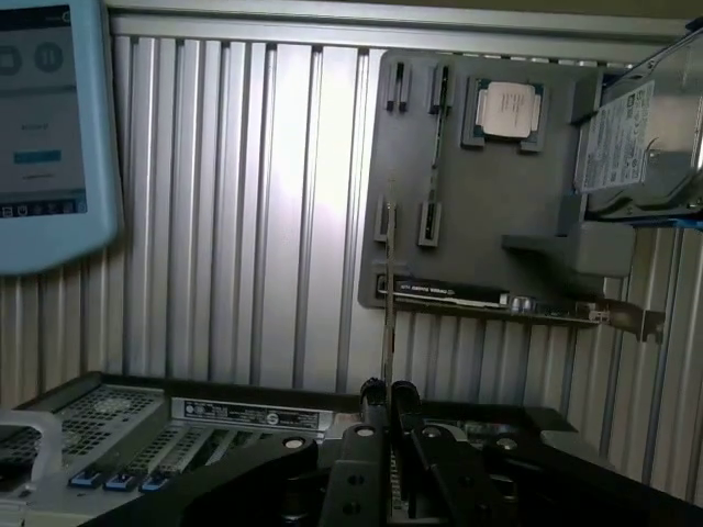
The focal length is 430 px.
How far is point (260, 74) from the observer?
0.368m

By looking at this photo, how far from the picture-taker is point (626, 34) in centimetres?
34.9

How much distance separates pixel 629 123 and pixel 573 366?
0.209 metres

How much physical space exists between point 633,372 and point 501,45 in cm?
30.5

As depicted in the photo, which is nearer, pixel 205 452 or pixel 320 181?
pixel 205 452

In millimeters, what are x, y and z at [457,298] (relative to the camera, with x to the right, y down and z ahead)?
(73, 20, 296)

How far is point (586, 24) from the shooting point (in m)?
0.350

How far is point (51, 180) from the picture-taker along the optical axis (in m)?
0.344

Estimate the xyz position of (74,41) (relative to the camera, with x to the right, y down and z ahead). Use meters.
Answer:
(-0.217, -0.179, 0.336)

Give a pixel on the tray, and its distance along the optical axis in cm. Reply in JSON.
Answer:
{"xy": [484, 209], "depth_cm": 35.9}

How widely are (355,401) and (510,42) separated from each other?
32.9 cm

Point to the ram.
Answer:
(389, 298)

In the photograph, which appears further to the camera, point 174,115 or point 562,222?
point 174,115

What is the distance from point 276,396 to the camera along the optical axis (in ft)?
1.235

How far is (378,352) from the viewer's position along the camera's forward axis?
0.384 metres

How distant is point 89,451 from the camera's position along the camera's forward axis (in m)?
0.282

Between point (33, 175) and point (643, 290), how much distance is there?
20.47 inches

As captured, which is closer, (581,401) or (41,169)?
(41,169)

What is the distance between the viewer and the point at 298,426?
14.77 inches
